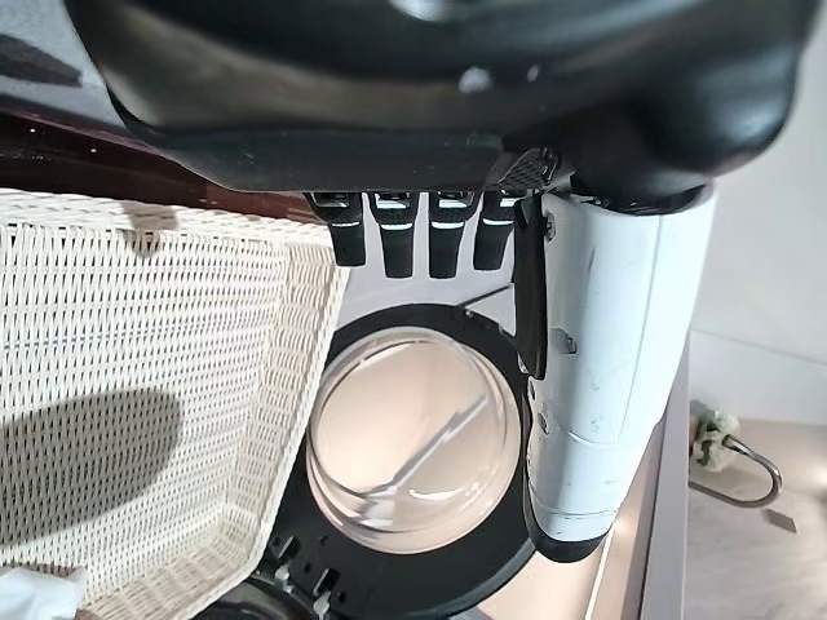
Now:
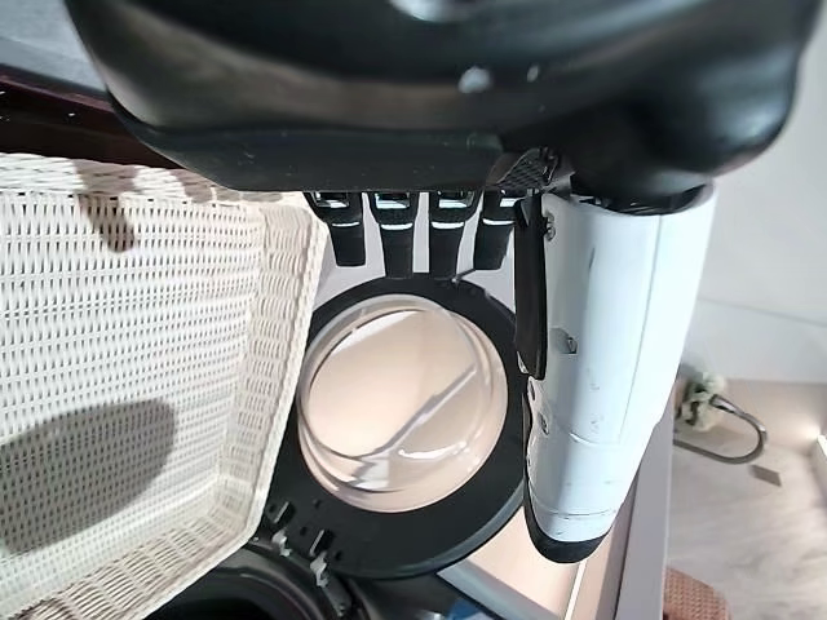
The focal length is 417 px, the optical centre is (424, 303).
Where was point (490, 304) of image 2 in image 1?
[503, 337]
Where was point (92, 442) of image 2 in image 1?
[104, 472]
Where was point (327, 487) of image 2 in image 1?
[333, 522]
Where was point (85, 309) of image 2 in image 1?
[110, 340]
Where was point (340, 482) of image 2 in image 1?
[346, 518]
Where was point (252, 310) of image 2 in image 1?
[270, 340]
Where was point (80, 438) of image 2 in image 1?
[93, 468]
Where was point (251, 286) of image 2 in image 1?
[271, 317]
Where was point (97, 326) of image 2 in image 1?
[119, 356]
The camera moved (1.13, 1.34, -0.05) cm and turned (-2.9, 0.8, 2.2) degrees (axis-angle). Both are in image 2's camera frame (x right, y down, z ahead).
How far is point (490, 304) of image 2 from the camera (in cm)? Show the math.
Same point in image 1: (503, 337)
Lens distortion: small
With the camera's turn undone = (503, 337) rotated by (2.9, -0.8, -2.2) degrees = (498, 313)
Disparity in y = 313 - 304 = 9 px, too small to triangulate
Depth ~ 50.6 cm
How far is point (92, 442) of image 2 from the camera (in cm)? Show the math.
Same point in image 1: (104, 472)
Lens distortion: small
With the camera's turn undone = (104, 472) rotated by (2.9, -0.8, -2.2) degrees = (107, 462)
Disparity in y = 462 - 442 = 20 px
Pixels from centre = 462 - 303 = 159 px
Depth = (focal length * move down - pixels from centre * move ahead) / disparity = (417 * 1.34 - 159 * (-0.05)) / 20 = (558.78 - (-7.95)) / 20 = 566.73 / 20 = 28.3 cm
